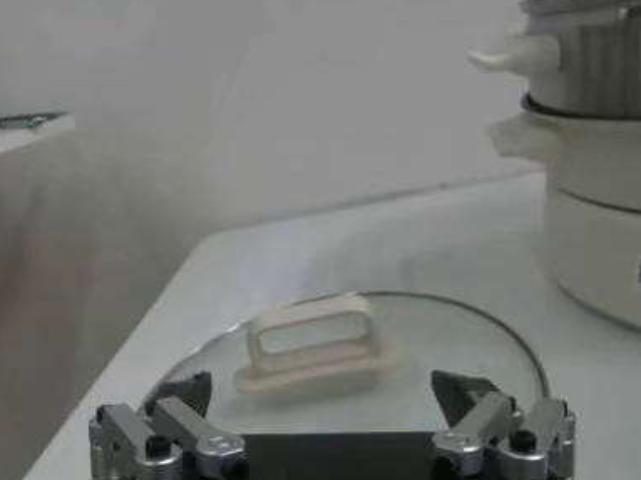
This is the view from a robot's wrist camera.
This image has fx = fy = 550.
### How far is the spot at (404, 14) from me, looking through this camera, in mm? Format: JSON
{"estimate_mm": 687}

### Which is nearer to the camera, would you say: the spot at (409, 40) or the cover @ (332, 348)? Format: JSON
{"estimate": "cover @ (332, 348)"}

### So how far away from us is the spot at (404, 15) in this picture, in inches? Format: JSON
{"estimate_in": 27.0}

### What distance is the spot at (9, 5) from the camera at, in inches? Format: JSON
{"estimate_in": 28.3}

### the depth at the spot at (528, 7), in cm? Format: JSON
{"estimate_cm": 39.6}

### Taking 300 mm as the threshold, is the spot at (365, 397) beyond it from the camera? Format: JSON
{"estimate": true}

